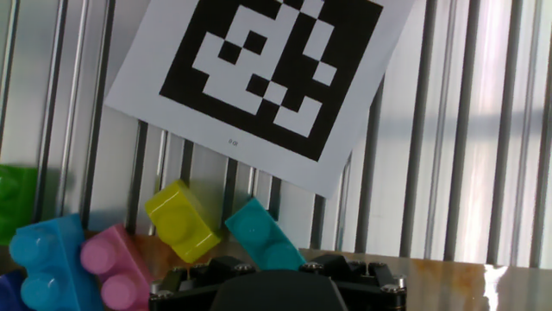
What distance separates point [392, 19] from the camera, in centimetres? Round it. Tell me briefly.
Looking through the camera, point [392, 19] is about 35 centimetres away.

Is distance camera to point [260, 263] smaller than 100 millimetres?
No.

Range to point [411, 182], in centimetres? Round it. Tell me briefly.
The range from the camera to point [411, 182] is 35 centimetres.

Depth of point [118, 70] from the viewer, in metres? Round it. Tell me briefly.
Measured from the camera, point [118, 70] is 0.34 metres away.

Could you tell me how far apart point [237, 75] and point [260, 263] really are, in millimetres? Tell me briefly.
Measured in 3D, the distance from point [237, 75] to point [260, 263] is 160 millimetres.

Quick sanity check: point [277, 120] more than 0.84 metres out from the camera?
No.

